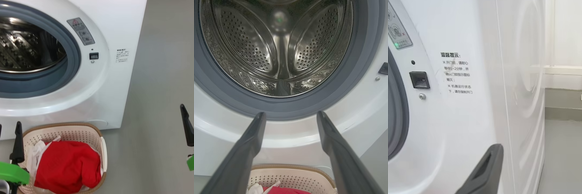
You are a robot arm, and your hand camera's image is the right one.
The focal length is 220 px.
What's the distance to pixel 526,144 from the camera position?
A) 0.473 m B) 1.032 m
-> A
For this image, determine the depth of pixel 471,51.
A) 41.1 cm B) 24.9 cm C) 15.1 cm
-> B
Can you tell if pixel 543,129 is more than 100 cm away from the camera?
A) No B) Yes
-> A
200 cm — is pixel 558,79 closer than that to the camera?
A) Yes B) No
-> A
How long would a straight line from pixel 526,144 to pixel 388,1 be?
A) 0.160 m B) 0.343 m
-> B
